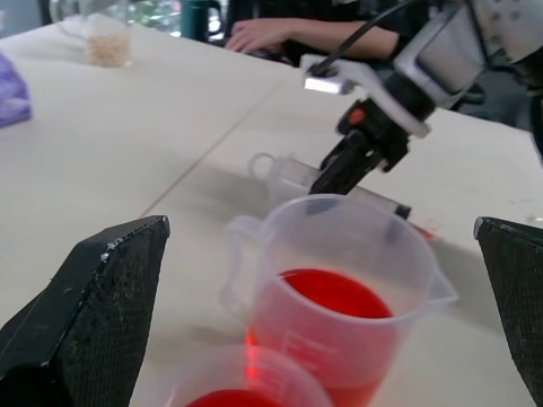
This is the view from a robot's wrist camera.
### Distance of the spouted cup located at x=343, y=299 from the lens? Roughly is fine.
266 mm.

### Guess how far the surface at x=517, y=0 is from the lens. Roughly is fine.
291 mm.

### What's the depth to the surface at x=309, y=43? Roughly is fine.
909 mm.

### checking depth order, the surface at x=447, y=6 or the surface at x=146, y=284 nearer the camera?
The surface at x=146, y=284.

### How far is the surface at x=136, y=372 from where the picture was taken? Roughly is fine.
82 mm.

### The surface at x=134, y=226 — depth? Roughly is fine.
88 mm.

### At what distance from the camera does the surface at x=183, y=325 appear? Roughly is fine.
286 mm.

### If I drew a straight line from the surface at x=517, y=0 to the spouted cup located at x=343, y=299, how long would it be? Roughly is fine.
232 mm.

